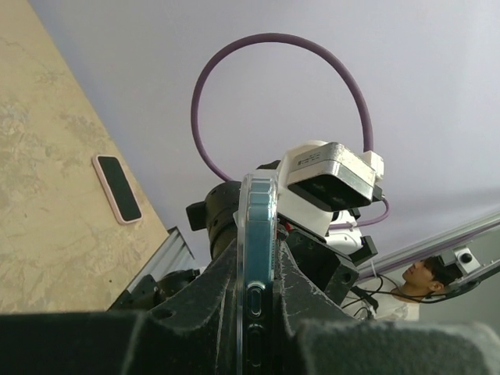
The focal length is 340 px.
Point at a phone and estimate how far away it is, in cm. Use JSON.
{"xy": [108, 167], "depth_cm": 69.5}
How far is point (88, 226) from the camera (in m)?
0.586
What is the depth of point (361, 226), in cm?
83.5
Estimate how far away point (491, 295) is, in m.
2.581
